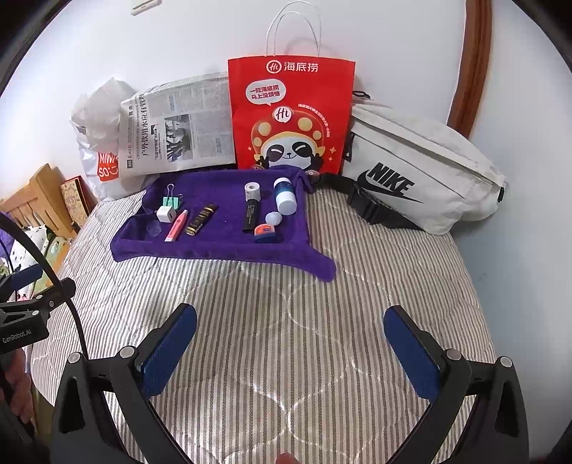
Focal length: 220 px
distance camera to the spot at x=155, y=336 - 0.075 m
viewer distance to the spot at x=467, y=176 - 0.268 m
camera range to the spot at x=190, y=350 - 0.243 m
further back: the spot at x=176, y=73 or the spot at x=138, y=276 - the spot at x=176, y=73
